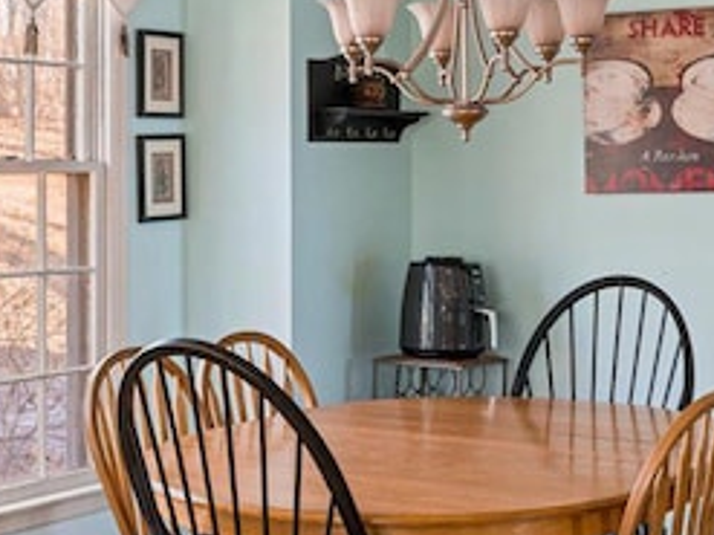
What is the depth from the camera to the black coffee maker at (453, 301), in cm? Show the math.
Edges: (447, 255), (447, 359)
Real span parallel to the image plane ~ 32.0 cm
Span in the image = 359 - 255 = 104 px
Focal length ~ 1650 px
Distance from the camera = focal length * real span / span in the image = 1650 * 32.0 / 104 = 507.7 cm
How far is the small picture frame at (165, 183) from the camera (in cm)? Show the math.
Edges: (161, 134), (163, 221)
Real span parallel to the image plane ~ 26.1 cm
Span in the image = sqrt((163 - 161)**2 + (221 - 134)**2) = 87 px
Distance from the camera = focal length * real span / span in the image = 1650 * 26.1 / 87 = 495.0 cm
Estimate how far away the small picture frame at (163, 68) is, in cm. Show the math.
Edges: (158, 29), (158, 118)
Real span parallel to the image plane ~ 26.7 cm
Span in the image = 118 - 29 = 89 px
Distance from the camera = focal length * real span / span in the image = 1650 * 26.7 / 89 = 495.0 cm
